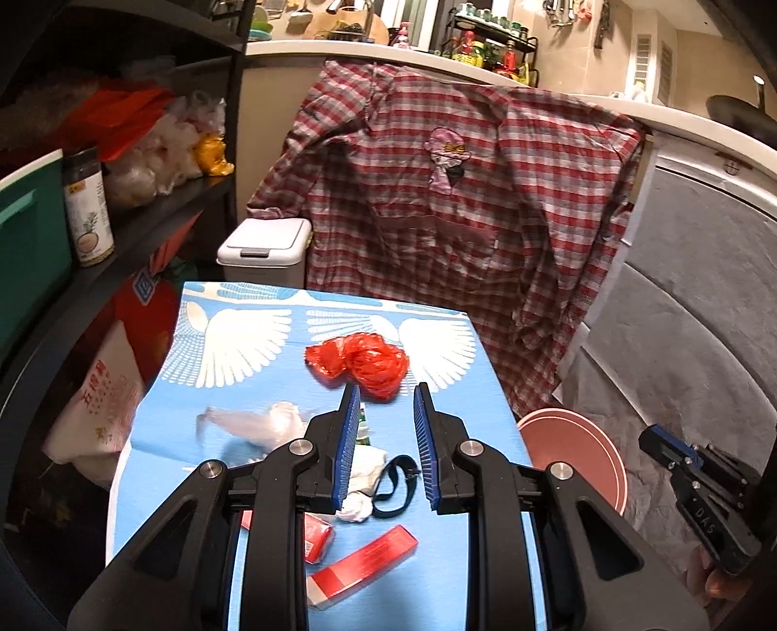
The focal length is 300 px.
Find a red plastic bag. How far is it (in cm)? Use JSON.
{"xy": [376, 364], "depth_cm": 33.3}
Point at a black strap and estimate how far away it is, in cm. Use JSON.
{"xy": [406, 463], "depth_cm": 27.7}
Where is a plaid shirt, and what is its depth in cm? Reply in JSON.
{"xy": [479, 200], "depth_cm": 60.9}
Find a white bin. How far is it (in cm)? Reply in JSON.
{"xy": [265, 250], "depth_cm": 57.3}
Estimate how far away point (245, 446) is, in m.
0.272
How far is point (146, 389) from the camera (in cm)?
41.3
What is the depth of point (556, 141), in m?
0.432
